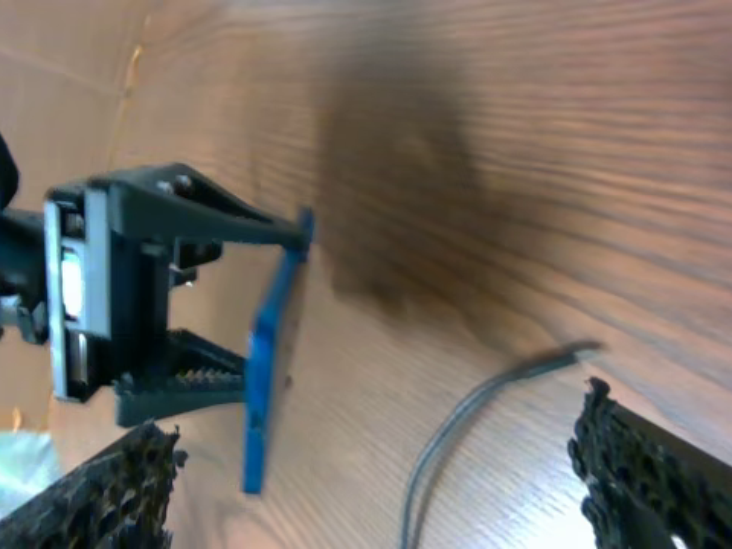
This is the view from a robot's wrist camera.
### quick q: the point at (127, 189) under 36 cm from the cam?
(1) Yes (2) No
1

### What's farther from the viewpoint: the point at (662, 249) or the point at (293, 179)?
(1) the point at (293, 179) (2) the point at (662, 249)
1

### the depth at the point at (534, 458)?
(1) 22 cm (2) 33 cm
1

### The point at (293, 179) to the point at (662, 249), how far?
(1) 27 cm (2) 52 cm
1

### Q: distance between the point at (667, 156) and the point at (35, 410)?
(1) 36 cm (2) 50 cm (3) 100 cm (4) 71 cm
3

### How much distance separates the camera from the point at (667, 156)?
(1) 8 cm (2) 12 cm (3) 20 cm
3

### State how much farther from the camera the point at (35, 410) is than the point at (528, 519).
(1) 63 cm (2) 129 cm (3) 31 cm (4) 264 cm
1

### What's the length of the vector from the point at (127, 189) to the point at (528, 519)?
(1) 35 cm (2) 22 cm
2

